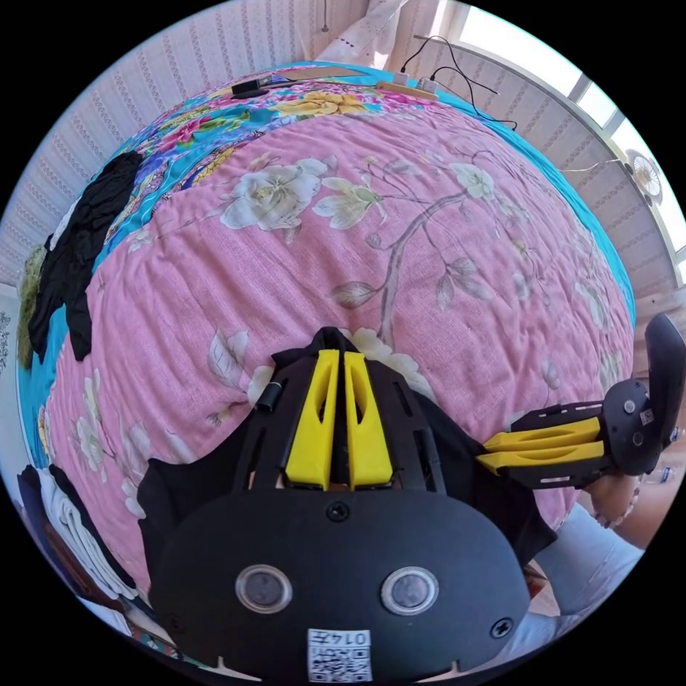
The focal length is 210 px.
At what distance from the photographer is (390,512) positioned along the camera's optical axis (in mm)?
44

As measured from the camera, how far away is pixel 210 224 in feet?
0.636

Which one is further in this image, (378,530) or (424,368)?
(424,368)

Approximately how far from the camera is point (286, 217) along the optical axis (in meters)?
0.198

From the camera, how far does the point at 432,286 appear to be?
0.196 m

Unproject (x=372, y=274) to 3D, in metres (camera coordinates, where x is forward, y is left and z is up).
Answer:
(0.193, -0.028, 0.067)

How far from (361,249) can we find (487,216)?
0.215 metres

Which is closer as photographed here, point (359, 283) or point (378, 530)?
point (378, 530)

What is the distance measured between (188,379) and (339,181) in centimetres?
28.1

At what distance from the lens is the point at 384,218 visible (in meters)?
0.203

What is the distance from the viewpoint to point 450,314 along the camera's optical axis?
19.3 cm

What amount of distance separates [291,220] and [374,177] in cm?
12.6

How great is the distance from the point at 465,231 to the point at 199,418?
1.215ft

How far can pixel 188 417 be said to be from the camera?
166 mm

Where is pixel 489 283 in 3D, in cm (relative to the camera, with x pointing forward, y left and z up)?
(20.3, -17.4, 7.2)

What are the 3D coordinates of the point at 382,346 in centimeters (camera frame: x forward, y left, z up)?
(18.7, -3.6, -0.3)

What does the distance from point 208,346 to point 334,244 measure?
0.161 meters

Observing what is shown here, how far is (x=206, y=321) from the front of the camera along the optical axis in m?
0.179

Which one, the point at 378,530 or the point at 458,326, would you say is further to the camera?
the point at 458,326

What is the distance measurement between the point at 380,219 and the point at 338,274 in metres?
0.084

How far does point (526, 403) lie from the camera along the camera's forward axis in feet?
0.584
